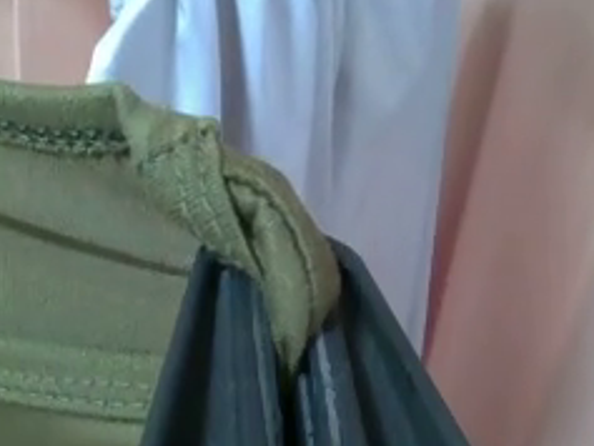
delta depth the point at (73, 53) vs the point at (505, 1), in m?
0.18 m
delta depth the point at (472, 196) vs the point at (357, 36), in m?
0.28 m
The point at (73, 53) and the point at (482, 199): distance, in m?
0.45 m
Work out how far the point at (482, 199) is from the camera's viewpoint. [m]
0.75 m
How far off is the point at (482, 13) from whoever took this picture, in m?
0.69 m
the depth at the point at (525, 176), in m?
0.73 m
